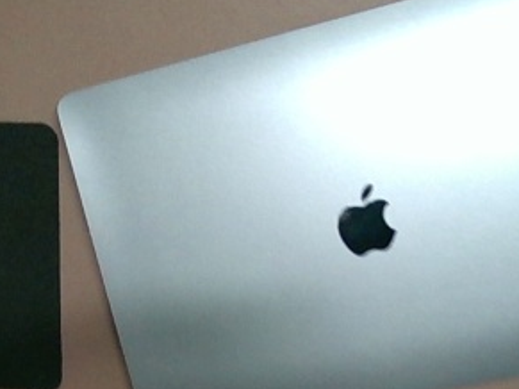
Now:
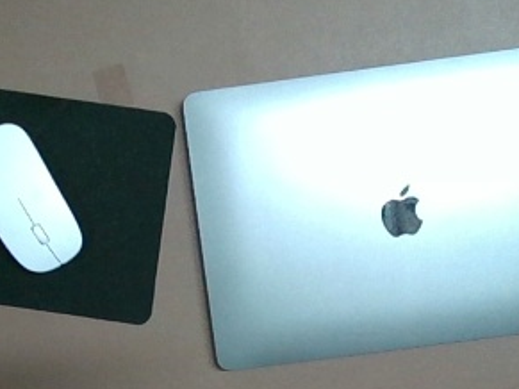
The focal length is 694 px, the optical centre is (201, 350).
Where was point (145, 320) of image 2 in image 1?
[55, 386]
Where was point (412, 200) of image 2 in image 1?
[379, 204]
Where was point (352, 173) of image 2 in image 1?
[293, 176]
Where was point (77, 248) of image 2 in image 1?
out of view
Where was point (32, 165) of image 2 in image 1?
out of view
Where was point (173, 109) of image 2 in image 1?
[51, 117]
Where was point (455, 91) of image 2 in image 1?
[426, 45]
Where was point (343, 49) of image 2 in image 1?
[263, 6]
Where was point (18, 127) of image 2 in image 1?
out of view
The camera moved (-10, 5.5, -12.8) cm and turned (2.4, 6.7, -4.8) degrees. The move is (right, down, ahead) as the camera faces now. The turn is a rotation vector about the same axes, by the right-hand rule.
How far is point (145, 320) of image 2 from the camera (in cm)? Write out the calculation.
Same point in image 1: (55, 386)
Lens distortion: small
Without the rotation = (55, 386) rotated by (-2.4, -6.7, 4.8) degrees = (-37, 401)
Parallax in x = -37 - 145 = -182 px
Pixels from centre = -37 - 201 = -238 px
Depth = (focal length * move right - pixels from centre * move ahead) / parallax = (694 * (-10) - (-238) * (-12.8)) / (-182) = (-6940 - 3046.4) / (-182) = -9986.4 / (-182) = 54.9 cm
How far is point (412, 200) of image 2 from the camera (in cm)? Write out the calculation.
Same point in image 1: (379, 204)
Lens distortion: small
Without the rotation = (379, 204) rotated by (-2.4, -6.7, 4.8) degrees = (304, 249)
Parallax in x = 304 - 412 = -108 px
Pixels from centre = 304 - 201 = 103 px
Depth = (focal length * move right - pixels from centre * move ahead) / parallax = (694 * (-10) - 103 * (-12.8)) / (-108) = (-6940 - (-1318.4)) / (-108) = -5621.6 / (-108) = 52.1 cm
